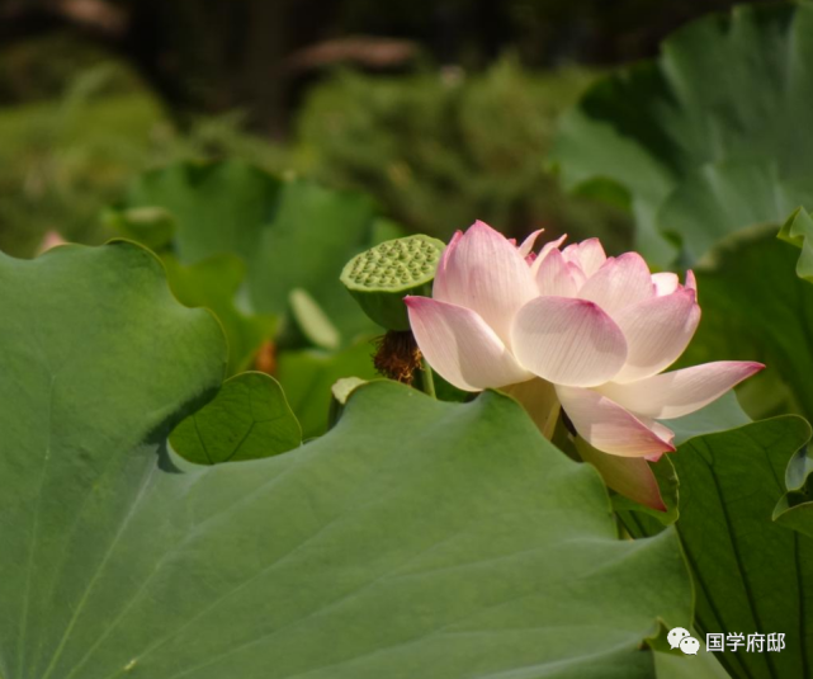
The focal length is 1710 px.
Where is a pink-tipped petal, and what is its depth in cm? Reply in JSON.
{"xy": [680, 388], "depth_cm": 93.9}
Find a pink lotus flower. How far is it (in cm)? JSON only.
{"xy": [571, 336], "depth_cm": 91.4}
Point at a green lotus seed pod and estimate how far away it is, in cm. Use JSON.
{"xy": [392, 277], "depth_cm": 96.5}
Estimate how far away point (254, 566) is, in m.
0.894
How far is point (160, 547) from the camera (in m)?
0.917
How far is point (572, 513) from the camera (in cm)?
89.3
